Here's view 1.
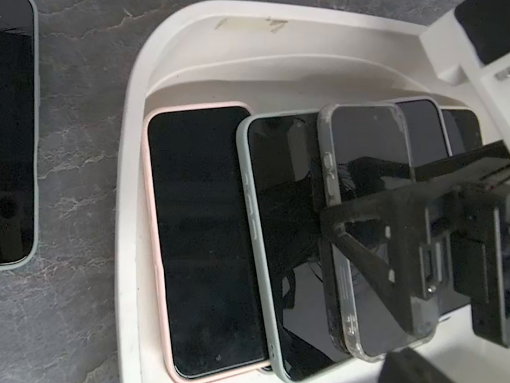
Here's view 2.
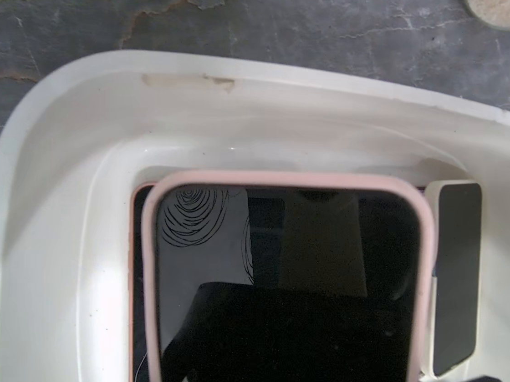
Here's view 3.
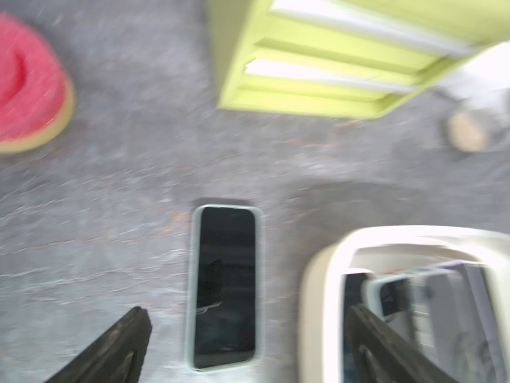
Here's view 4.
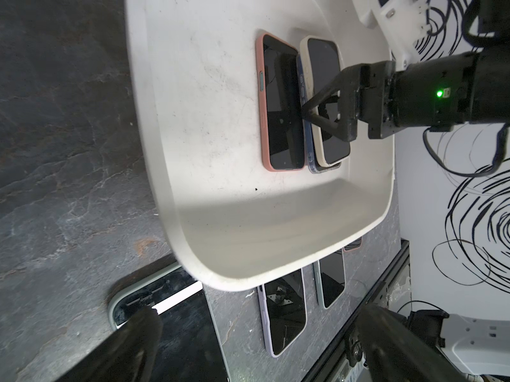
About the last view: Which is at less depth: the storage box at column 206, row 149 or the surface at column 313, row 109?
The storage box at column 206, row 149

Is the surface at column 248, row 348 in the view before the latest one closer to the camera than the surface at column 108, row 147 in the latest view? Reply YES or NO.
NO

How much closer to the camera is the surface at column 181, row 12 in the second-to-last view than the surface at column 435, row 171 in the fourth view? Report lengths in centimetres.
28.2 cm

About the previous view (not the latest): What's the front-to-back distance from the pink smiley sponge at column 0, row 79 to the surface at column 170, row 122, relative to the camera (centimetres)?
8.2 cm

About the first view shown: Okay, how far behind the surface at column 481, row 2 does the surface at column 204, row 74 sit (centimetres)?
6.8 cm

